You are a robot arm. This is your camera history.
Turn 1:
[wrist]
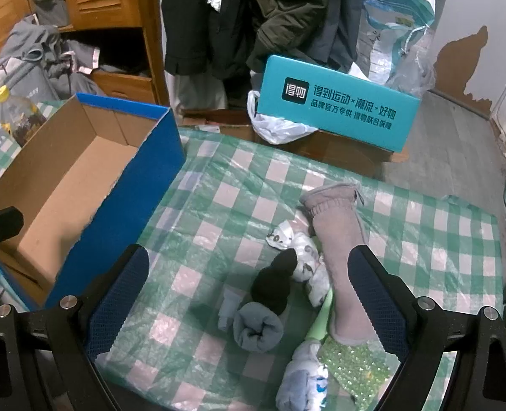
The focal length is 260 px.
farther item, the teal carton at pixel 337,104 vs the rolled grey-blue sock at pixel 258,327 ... The teal carton
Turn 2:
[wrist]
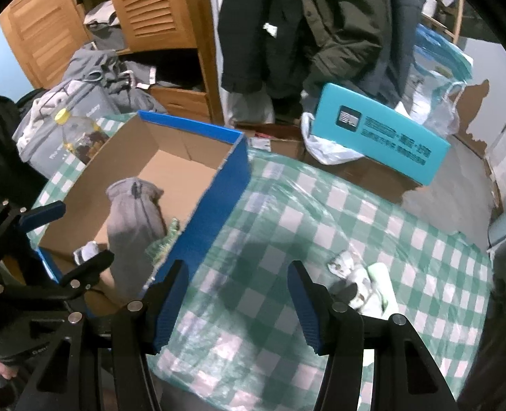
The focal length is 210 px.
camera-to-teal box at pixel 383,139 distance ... 40.7 cm
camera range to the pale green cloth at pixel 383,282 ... 26.8 cm
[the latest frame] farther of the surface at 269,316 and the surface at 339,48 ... The surface at 339,48
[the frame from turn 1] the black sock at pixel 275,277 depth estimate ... 29.0 cm
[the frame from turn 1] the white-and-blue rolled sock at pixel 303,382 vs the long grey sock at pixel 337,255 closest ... The white-and-blue rolled sock
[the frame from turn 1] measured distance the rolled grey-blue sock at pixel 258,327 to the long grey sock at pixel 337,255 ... 12.6 cm
